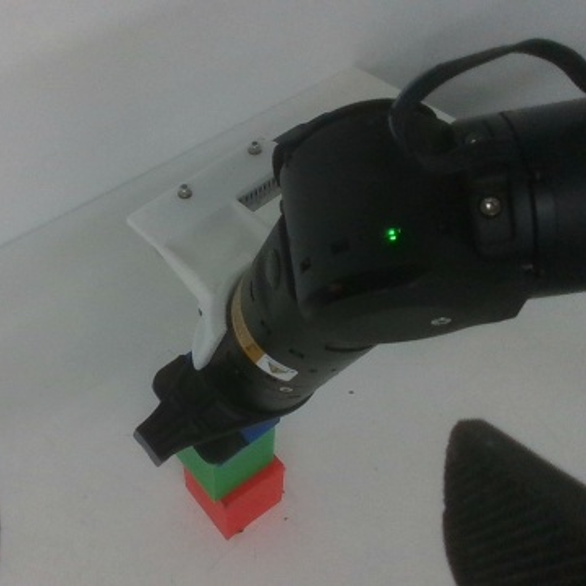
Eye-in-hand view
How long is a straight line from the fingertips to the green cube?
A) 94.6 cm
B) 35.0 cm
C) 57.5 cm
B

